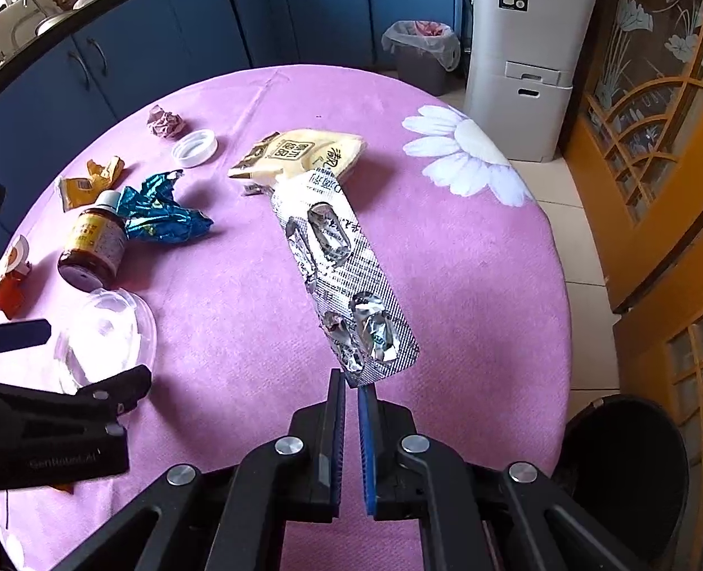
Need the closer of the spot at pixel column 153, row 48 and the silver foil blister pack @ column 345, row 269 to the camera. the silver foil blister pack @ column 345, row 269
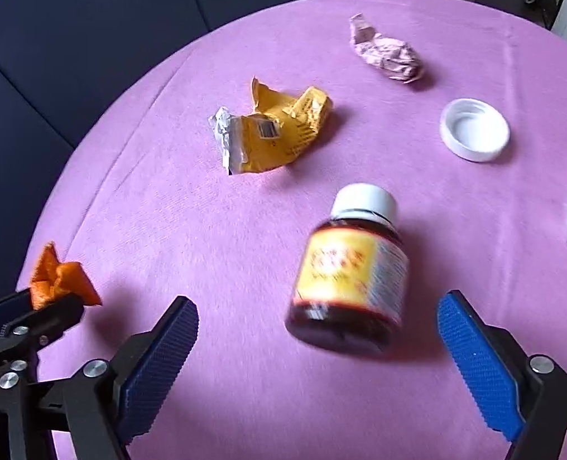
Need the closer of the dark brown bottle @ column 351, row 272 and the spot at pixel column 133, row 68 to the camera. the dark brown bottle @ column 351, row 272
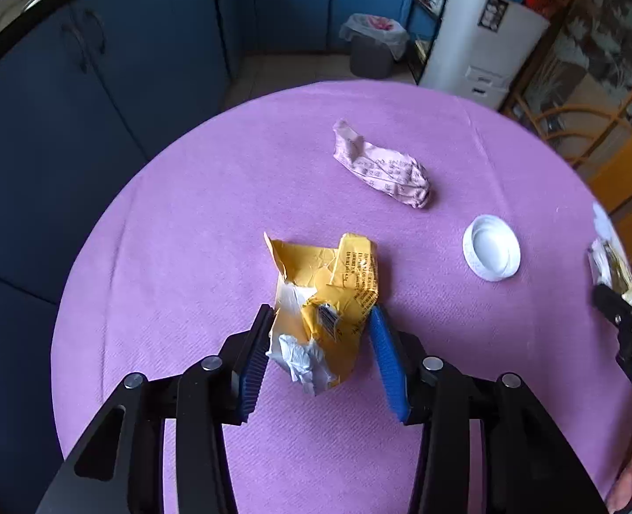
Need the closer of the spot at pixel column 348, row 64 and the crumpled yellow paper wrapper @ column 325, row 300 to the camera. the crumpled yellow paper wrapper @ column 325, row 300
